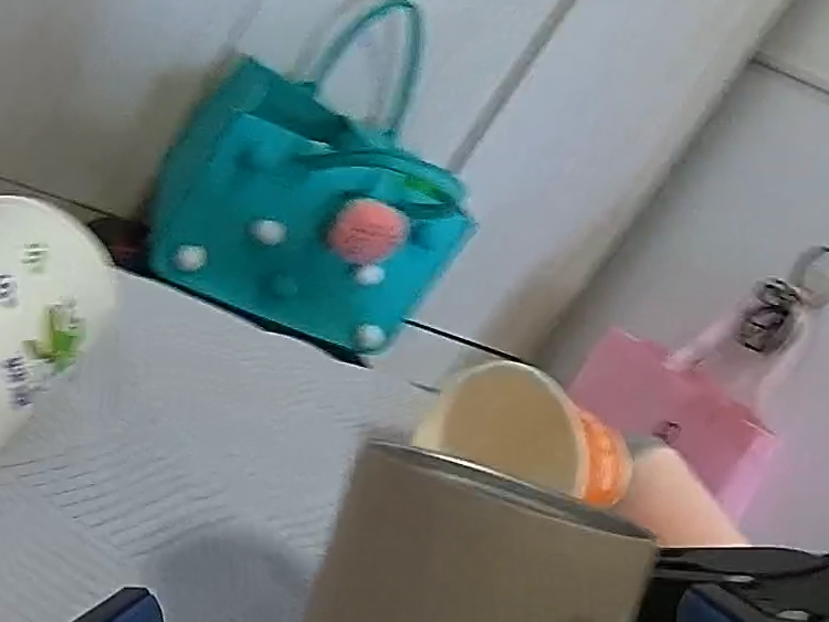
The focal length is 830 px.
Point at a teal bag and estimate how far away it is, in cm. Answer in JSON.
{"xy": [266, 172], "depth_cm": 72.5}
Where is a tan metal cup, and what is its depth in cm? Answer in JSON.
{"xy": [457, 567], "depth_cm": 15.4}
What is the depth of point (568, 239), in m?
1.216
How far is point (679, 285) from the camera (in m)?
1.174
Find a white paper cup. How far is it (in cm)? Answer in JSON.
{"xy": [2, 312], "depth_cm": 21.0}
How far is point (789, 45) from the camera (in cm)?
109.9
